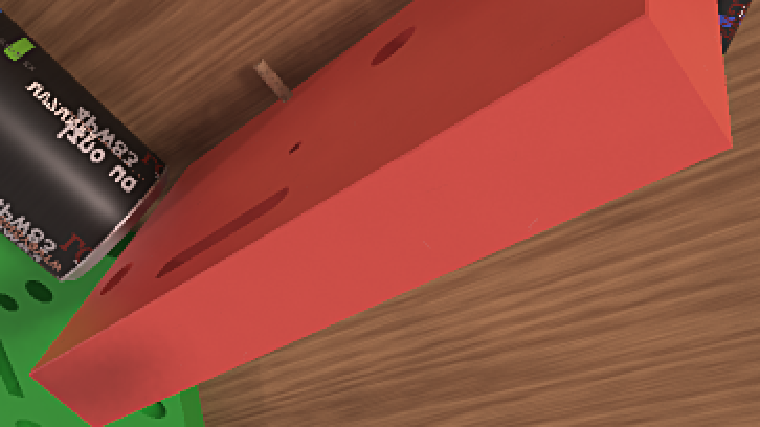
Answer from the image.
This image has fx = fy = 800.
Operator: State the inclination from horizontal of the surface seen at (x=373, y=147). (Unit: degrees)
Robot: 90
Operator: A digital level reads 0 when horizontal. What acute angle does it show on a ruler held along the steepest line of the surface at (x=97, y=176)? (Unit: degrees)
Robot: 66
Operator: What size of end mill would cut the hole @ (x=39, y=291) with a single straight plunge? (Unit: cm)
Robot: 1.6
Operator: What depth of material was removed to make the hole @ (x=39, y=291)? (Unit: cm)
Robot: 0.9
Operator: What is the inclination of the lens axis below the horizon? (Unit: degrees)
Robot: 50
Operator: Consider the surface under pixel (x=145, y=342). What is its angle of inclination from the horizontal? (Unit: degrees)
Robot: 0
